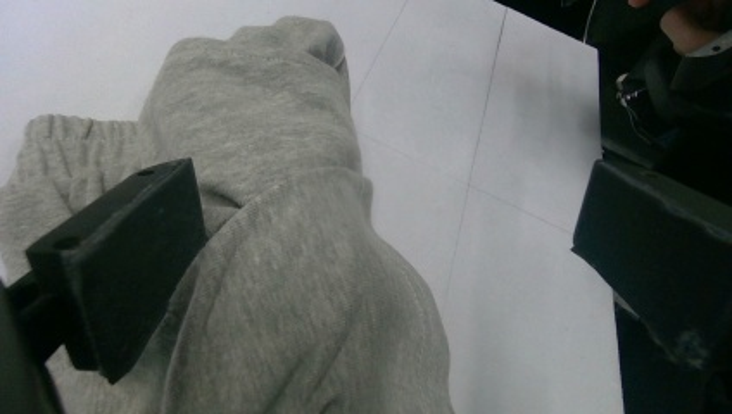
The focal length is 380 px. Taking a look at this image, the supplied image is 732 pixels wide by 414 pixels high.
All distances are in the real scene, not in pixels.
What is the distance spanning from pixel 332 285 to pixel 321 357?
1.8cm

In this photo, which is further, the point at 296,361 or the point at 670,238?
the point at 296,361

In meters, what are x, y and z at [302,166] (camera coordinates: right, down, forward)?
(-0.019, -0.013, 0.118)

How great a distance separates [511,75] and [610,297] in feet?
0.64

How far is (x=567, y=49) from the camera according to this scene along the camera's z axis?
14.49 inches

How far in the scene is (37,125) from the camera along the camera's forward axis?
0.544 feet

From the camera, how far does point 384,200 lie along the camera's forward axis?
0.22 meters

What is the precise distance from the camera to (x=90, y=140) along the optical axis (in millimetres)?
173

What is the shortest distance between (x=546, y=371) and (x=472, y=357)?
0.04m

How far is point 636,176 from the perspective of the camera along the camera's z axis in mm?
78

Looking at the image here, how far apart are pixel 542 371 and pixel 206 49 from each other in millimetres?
215

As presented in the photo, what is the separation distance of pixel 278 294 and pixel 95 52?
20.8cm

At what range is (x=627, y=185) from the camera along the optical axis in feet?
0.25

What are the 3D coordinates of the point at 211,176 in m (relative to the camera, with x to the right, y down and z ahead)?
(-0.042, -0.008, 0.104)

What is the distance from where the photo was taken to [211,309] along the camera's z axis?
94 millimetres

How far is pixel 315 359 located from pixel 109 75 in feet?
0.68

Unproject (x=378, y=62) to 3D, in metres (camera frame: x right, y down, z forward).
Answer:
(0.011, -0.108, 0.281)

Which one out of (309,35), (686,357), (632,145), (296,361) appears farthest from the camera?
(632,145)

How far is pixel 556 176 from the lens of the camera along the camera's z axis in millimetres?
272

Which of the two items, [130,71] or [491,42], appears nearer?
[130,71]

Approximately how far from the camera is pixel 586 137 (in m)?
0.31

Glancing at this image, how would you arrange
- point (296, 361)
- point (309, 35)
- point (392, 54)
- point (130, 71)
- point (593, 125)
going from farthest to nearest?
point (593, 125) → point (392, 54) → point (130, 71) → point (309, 35) → point (296, 361)

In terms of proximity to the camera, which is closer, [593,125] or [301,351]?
[301,351]
